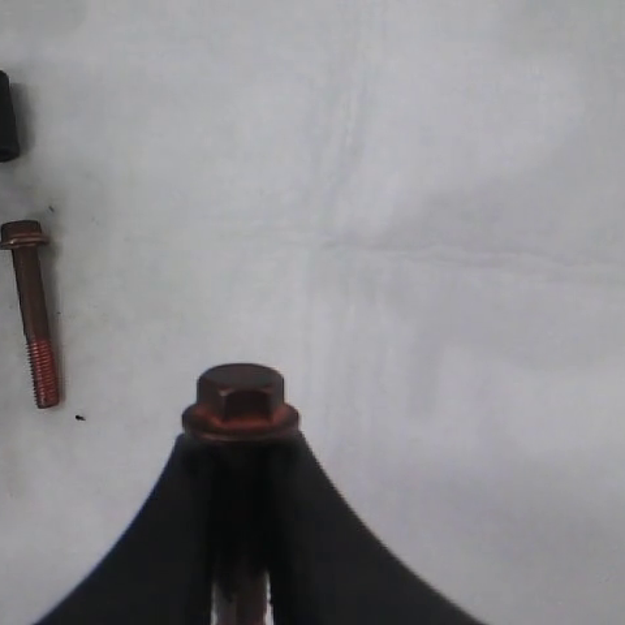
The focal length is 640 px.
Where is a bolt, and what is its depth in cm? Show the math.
Pixel: (21, 237)
Endpoints: (20, 222), (34, 392)
Size in the image = √((34 − 20)² + (392 − 222)²) = 171 px
Actual size ≈ 6.6 cm
Depth = focal length × actual size / size in the image = 640 × 6.6 / 171 = 24.7 cm
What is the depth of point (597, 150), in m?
0.235
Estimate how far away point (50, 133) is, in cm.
26.3
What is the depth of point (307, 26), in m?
0.251
